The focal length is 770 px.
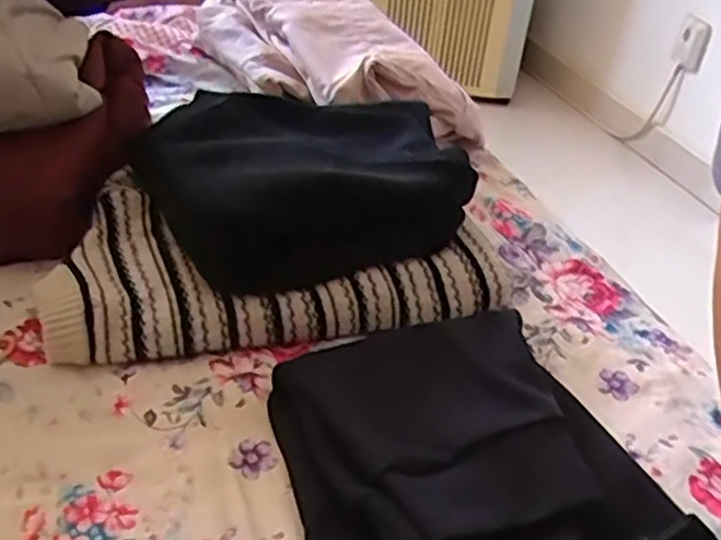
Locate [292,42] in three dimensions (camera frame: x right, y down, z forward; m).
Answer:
(-0.077, -0.260, 0.876)

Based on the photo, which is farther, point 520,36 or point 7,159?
point 520,36

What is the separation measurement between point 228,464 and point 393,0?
1.888 metres

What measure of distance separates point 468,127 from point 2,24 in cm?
46.8

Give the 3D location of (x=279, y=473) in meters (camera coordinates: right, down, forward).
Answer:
(-0.053, 0.134, 0.503)

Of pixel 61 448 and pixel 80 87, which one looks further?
pixel 80 87

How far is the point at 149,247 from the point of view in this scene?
0.631m

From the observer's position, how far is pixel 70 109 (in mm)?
632

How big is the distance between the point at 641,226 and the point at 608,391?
1.988 m

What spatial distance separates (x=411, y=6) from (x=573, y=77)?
0.507 metres

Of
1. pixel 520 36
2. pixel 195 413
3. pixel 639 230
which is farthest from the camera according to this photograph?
pixel 639 230

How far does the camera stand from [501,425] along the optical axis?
0.493 metres

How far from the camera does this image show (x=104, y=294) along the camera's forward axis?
562 millimetres

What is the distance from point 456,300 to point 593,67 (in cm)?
179.1

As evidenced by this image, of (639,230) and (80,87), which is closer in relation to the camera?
(80,87)

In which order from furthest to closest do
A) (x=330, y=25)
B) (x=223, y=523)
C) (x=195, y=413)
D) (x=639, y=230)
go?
(x=639, y=230) → (x=330, y=25) → (x=195, y=413) → (x=223, y=523)

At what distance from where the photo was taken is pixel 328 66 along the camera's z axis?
2.723 feet

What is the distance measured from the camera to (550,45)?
2189mm

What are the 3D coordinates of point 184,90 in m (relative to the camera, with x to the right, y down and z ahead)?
(-0.220, -0.225, 0.960)

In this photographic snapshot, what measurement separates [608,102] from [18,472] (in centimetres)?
214.4

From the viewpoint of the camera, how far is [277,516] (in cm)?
47.6

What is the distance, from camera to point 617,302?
2.288ft

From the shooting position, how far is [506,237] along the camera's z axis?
75.9cm
